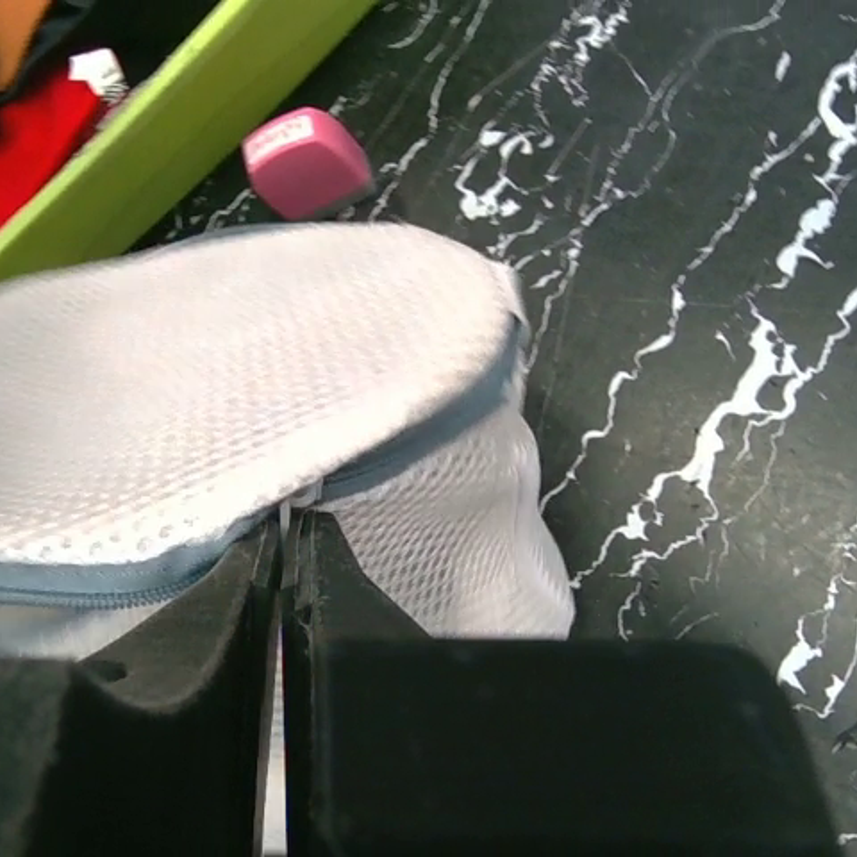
Question: Could a parallel gripper set to 10 cm close around the pink block at <304, 156>?
a. No
b. Yes
Answer: b.

Question: Report the depth value at the pink block at <304, 156>.
a. 9.7 cm
b. 17.4 cm
c. 31.0 cm
d. 5.4 cm
Answer: c.

